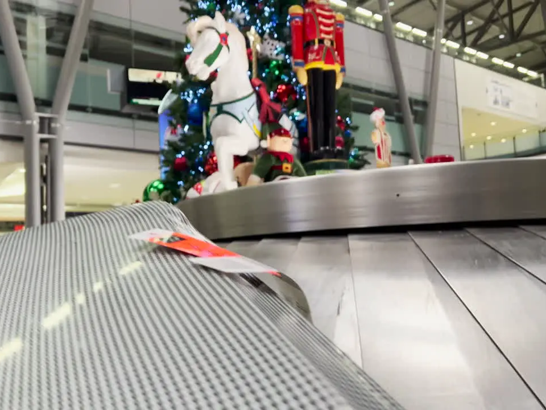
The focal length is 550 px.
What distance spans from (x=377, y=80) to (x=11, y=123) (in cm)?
968

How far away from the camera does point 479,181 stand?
2.48 m

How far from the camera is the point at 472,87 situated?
61.4 ft

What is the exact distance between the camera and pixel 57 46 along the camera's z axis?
10132mm

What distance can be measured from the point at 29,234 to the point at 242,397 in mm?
740

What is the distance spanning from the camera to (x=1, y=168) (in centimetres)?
1014

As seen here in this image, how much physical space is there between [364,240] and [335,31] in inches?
131

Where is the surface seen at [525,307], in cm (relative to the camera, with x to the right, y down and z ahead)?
(71, 29, 159)

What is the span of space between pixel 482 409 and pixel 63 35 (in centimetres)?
1066

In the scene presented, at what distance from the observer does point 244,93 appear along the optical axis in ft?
14.3

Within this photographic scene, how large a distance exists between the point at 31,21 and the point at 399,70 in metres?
9.45

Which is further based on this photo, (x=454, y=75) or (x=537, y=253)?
(x=454, y=75)

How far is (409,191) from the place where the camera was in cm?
249

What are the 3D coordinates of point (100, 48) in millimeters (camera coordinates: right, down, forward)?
(-3370, -3048, 10637)

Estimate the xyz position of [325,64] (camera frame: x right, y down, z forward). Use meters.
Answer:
(0.46, -1.24, 4.90)

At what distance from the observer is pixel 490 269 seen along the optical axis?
6.11 feet

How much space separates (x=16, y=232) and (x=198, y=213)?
2282 mm

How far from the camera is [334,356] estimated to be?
0.66m

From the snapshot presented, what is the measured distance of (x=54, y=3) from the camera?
1017 cm

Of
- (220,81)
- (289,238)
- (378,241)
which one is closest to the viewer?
(378,241)

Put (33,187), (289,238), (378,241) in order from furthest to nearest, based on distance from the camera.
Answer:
(33,187) > (289,238) > (378,241)

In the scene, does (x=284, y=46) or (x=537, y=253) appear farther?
(x=284, y=46)

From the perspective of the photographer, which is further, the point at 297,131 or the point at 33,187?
the point at 33,187
